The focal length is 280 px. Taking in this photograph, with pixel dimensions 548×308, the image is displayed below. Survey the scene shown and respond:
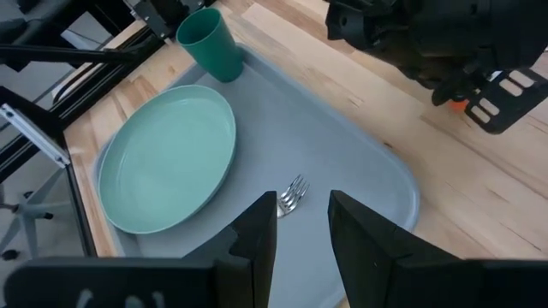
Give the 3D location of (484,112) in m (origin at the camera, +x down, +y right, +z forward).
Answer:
(-0.040, 0.186, 0.248)

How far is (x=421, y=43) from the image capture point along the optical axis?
0.195m

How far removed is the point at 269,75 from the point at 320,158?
17.5 centimetres

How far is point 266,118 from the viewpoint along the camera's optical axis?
0.429m

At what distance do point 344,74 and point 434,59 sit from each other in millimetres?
182

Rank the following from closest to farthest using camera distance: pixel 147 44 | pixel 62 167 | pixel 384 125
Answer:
1. pixel 384 125
2. pixel 62 167
3. pixel 147 44

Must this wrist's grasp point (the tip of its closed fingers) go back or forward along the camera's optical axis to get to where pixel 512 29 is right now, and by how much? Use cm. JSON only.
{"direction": "forward", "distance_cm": 4.7}

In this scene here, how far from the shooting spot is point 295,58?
467mm

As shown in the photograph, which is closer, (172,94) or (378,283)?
(378,283)

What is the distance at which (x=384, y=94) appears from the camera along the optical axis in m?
0.381

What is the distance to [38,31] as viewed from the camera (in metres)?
0.780

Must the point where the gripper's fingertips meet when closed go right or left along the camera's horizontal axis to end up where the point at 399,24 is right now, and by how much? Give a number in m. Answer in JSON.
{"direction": "right", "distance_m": 0.079}

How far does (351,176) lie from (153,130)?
0.362m

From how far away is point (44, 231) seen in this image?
5.890 feet

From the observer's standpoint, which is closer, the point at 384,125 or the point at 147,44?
the point at 384,125

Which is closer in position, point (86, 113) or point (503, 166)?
point (503, 166)

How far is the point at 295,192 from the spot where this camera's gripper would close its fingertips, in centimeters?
25.2

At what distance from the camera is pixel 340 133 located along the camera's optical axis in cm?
36.8

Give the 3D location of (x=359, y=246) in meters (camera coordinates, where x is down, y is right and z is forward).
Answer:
(0.024, 0.022, 0.074)

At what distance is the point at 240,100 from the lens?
1.528 ft

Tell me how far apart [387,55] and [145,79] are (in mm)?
527

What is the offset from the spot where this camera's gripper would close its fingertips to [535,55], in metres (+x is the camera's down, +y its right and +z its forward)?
(-0.081, 0.147, 0.060)

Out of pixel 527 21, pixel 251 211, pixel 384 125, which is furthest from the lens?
pixel 384 125

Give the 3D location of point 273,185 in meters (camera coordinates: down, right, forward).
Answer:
(0.039, -0.006, 0.375)

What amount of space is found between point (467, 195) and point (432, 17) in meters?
0.203

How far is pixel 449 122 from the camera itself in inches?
13.15

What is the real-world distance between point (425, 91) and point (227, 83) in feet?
1.040
